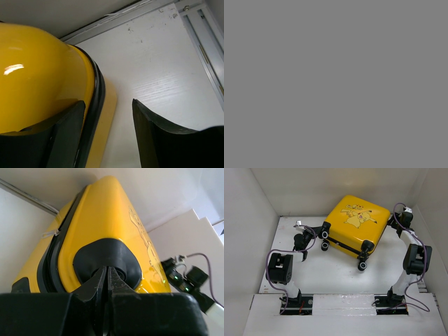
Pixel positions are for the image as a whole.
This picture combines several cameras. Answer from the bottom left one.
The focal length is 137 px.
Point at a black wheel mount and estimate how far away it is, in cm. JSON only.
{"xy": [119, 255], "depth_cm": 16.8}
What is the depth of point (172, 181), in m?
0.57
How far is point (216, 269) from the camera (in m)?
0.73
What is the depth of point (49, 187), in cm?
41.8
